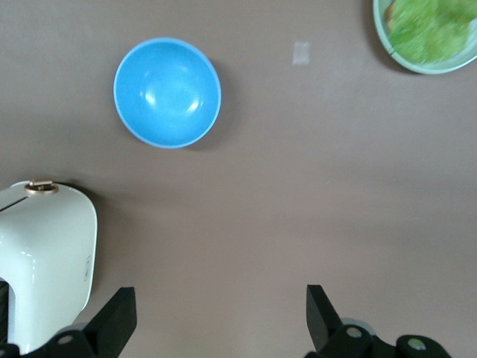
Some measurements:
Suppose you drive the end effector forward by 20 cm. Would you still come up short of the glossy sky-blue bowl @ column 166, row 92? Answer yes or no.

Yes.

How much should the claw move across and up or down to aim at the glossy sky-blue bowl @ column 166, row 92? Reply in plain English.

Depth aside, aligning with the glossy sky-blue bowl @ column 166, row 92 needs a move of 9.5 cm to the left and 16.6 cm up.

